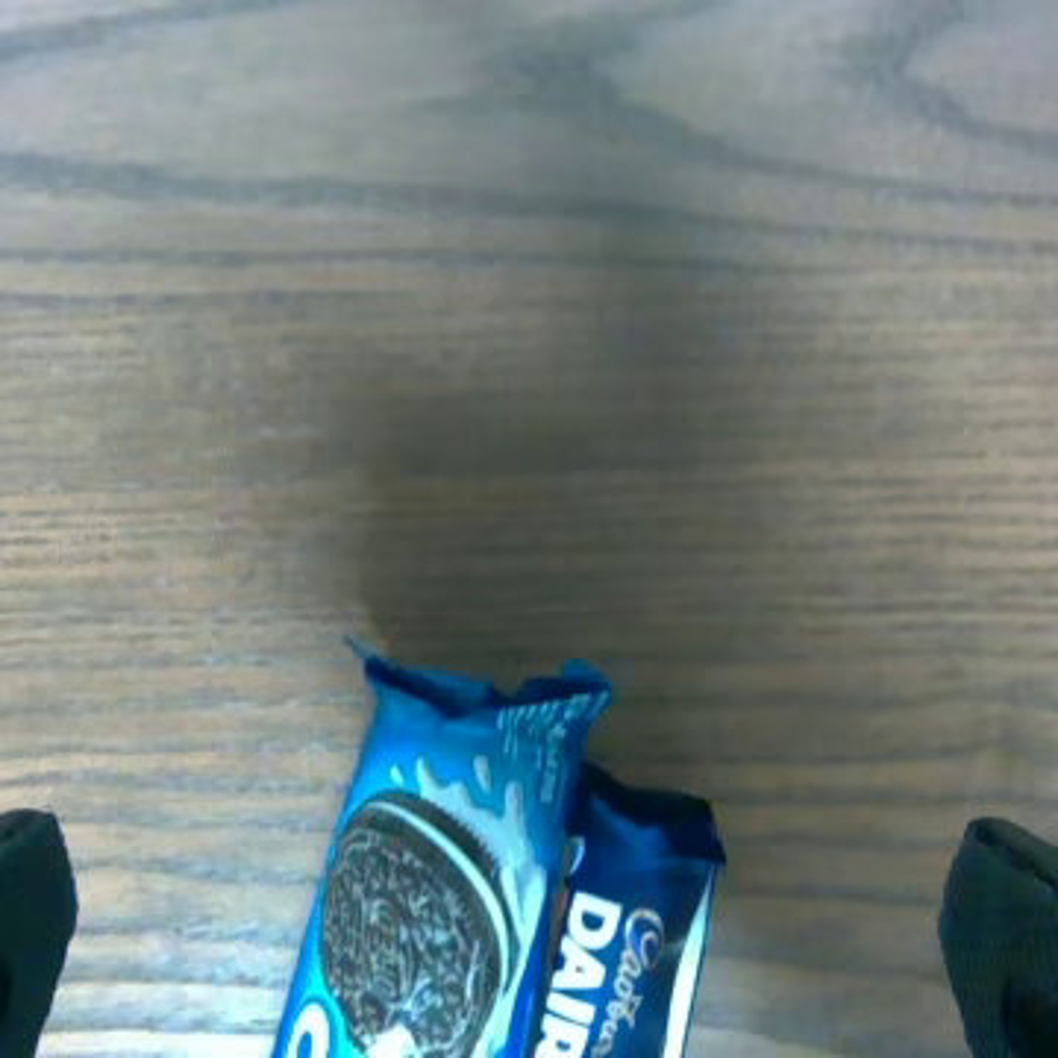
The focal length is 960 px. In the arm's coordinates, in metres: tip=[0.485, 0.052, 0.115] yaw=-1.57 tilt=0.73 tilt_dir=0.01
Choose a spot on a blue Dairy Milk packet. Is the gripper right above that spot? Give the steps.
Blue Dairy Milk packet: pixel (418, 983)
Going straight down, the gripper lands at: (497, 836)
Offset right in the picture ≈ -0.013 m
Offset up in the picture ≈ -0.024 m
Picture right, in the arm's axes = (cos(yaw), sin(yaw)) = (cos(-1.57), sin(-1.57)) = (0.001, -1.000)
Picture up, in the arm's axes = (-sin(yaw), cos(yaw)) = (1.000, 0.001)
Move = offset right × picture right + offset up × picture up = -0.013 × (0.001, -1.000) + (-0.024) × (1.000, 0.001) = (-0.024, 0.013) m
Target = tip + move = (0.485, 0.052) + (-0.024, 0.013) = (0.461, 0.065) m
Length of the move = √((-0.024)² + 0.013²) = 0.027 m
Lined up (within 0.02 m)? 0.027 ≥ 0.02, so no
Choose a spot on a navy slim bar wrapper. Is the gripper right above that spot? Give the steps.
Navy slim bar wrapper: pixel (648, 847)
Going straight down, the gripper lands at: (497, 836)
Offset right in the picture ≈ 0.030 m
Offset up in the picture ≈ -0.002 m
Picture right, in the arm's axes = (cos(yaw), sin(yaw)) = (cos(-1.57), sin(-1.57)) = (0.001, -1.000)
Picture up, in the arm's axes = (-sin(yaw), cos(yaw)) = (1.000, 0.001)
Move = offset right × picture right + offset up × picture up = 0.030 × (0.001, -1.000) + (-0.002) × (1.000, 0.001) = (-0.002, -0.030) m
Target = tip + move = (0.485, 0.052) + (-0.002, -0.030) = (0.483, 0.022) m
Length of the move = √((-0.002)² + (-0.030)²) = 0.030 m
Lined up (within 0.02 m)? 0.030 ≥ 0.02, so no
